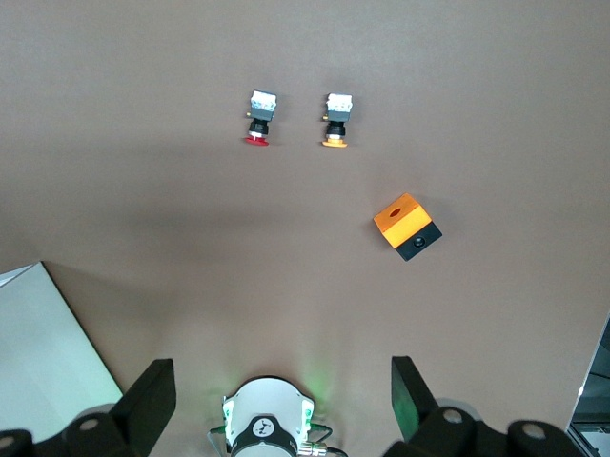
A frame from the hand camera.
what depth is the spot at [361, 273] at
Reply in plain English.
In this image, the depth of the spot at [361, 273] is roughly 67.0 centimeters.
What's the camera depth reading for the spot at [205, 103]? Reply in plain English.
In camera coordinates, the spot at [205, 103] has a depth of 55.8 centimeters.
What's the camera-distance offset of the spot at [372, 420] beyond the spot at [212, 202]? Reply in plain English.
Relative to the spot at [212, 202], the spot at [372, 420] is further back by 18.5 centimeters.
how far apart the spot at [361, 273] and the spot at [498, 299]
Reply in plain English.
Between the spot at [361, 273] and the spot at [498, 299], the distance is 27.3 centimeters.
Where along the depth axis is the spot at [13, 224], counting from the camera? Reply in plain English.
The camera depth at the spot at [13, 224] is 61.6 centimeters.
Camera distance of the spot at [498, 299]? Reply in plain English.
Measured from the camera, the spot at [498, 299] is 69.8 centimeters away.
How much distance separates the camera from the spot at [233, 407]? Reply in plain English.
The spot at [233, 407] has a depth from the camera of 73.6 centimeters.
